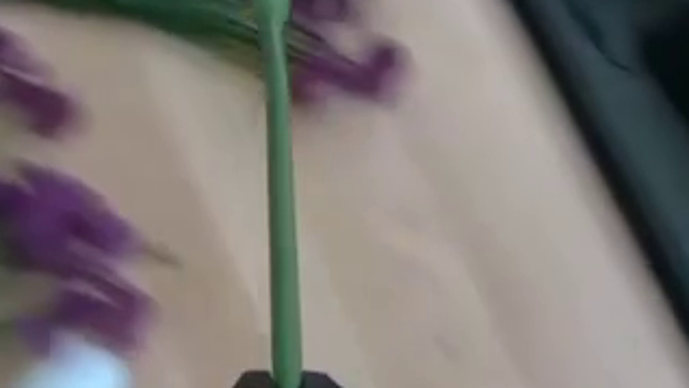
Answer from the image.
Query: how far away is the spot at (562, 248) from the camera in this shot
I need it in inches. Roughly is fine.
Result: About 19 in from the camera.
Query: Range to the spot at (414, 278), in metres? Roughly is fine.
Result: Somewhere near 0.40 m.
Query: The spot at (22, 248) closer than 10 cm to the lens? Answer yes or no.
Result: no
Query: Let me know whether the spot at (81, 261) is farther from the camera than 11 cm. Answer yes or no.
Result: yes
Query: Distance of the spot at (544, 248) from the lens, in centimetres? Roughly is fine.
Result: That's 47 cm.
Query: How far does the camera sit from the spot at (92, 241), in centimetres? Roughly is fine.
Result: About 25 cm.
